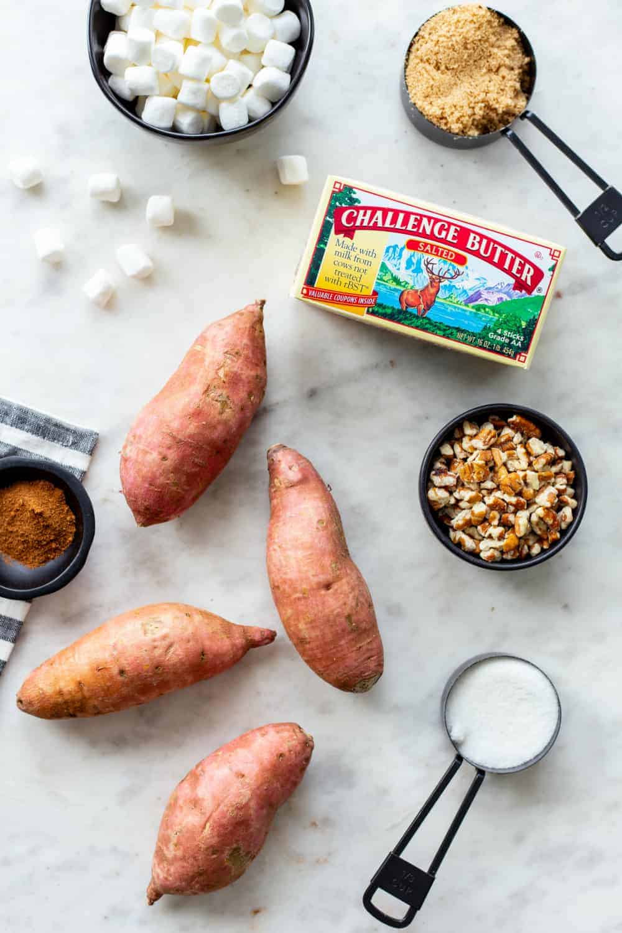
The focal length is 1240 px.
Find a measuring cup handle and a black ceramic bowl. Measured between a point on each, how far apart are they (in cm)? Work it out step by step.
Measuring cup handle: at (409, 874), depth ≈ 62.3 cm
Black ceramic bowl: at (549, 438), depth ≈ 63.8 cm
Offset across the image ≈ 23.1 cm
Depth offset = 63.8 - 62.3 = 1.5 cm
Distance = sqrt(offset across the image^2 + depth offset^2) = sqrt(23.1^2 + 1.5^2) = 23.1 cm
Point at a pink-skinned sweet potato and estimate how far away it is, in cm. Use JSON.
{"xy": [136, 660], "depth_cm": 61.8}
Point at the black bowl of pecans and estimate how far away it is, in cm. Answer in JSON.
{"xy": [502, 486], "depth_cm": 62.2}
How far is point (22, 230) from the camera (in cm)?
65.1
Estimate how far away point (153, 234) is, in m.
0.654
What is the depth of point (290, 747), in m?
0.625
